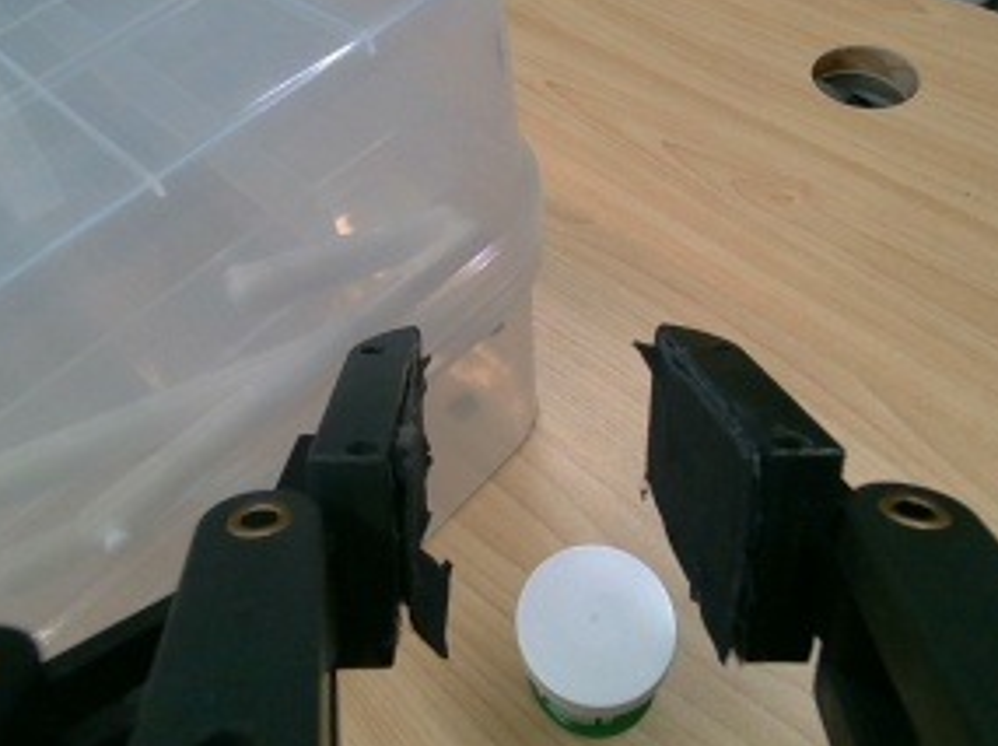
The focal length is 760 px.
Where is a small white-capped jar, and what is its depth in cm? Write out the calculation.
Location: (600, 625)
Endpoints: (516, 639), (677, 639)
Span in pixels = 677 - 516 = 161 px
Physical span ≈ 4.0 cm
Distance from the camera = focal length * physical span / span in pixels = 760 * 4.0 / 161 = 18.9 cm
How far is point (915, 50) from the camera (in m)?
0.383
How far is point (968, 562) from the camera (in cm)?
6.0
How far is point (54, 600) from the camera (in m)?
0.141
